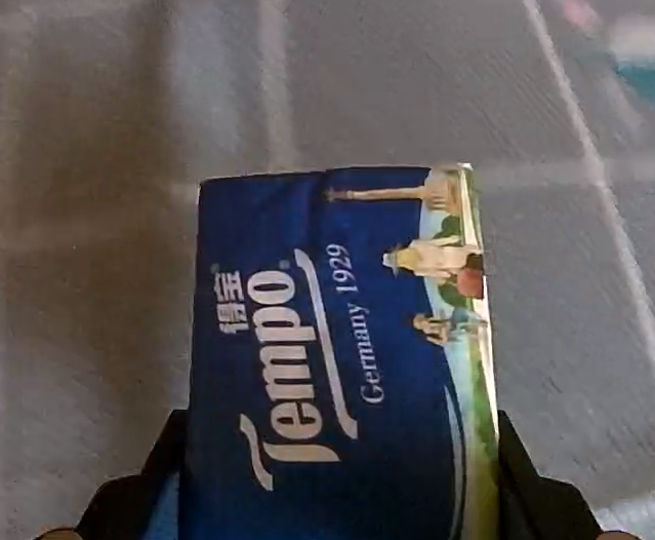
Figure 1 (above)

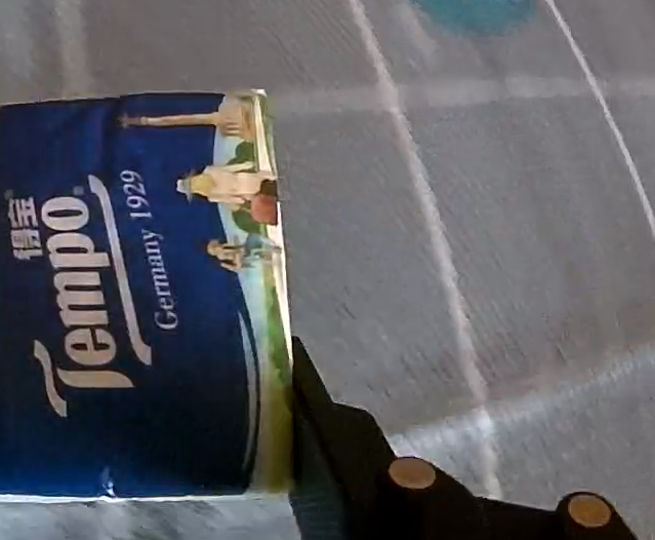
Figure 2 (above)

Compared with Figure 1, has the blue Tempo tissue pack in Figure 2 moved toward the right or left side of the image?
left
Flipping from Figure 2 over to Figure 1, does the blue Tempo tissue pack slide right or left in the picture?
right
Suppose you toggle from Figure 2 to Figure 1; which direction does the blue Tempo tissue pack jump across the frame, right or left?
right
